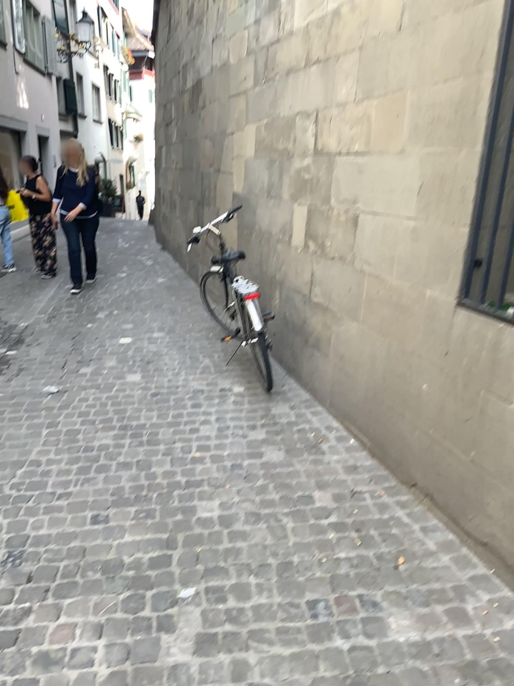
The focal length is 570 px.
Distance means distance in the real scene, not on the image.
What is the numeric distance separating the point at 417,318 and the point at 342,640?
1402 mm

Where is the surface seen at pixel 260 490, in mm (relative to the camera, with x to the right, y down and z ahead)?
(17, 717, 2648)

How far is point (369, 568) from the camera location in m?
2.15

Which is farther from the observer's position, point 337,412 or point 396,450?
point 337,412

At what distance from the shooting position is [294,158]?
3986 millimetres

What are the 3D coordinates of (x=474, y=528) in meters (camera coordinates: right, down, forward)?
(0.87, 0.77, 2.29)

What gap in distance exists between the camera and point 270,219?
14.9ft

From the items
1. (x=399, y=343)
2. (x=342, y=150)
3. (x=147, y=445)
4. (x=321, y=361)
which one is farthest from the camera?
(x=321, y=361)

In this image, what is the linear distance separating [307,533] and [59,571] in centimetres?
98

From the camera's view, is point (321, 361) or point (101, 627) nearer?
point (101, 627)

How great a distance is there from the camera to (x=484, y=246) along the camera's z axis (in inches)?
87.4

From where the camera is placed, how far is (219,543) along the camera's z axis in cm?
230

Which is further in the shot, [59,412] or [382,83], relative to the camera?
[59,412]

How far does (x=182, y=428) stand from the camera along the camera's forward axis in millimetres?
3230

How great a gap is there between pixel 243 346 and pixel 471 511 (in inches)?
96.0

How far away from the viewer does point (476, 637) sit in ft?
6.03

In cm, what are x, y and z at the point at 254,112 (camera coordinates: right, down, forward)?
(-1, -192, 493)

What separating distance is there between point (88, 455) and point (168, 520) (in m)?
0.74

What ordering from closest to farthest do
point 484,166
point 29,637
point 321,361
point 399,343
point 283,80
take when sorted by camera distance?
point 29,637
point 484,166
point 399,343
point 321,361
point 283,80

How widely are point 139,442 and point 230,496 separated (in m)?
0.72

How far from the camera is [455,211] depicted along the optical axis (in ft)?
7.72

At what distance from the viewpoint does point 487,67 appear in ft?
6.98

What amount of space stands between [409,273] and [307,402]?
1.22 metres
